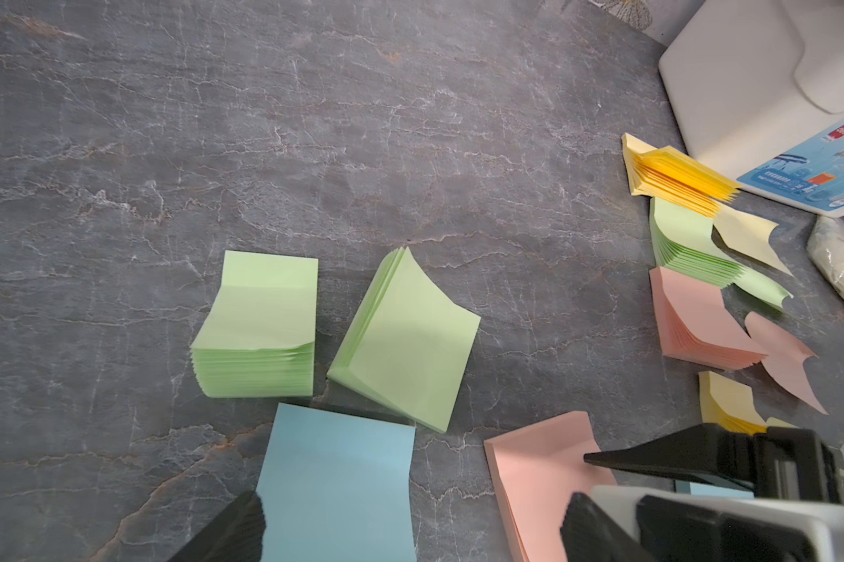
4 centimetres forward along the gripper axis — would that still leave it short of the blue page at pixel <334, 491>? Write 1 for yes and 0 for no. 1
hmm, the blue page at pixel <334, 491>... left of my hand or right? left
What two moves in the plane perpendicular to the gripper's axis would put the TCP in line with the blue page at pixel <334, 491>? 3.6 centimetres to the left, 6.3 centimetres down
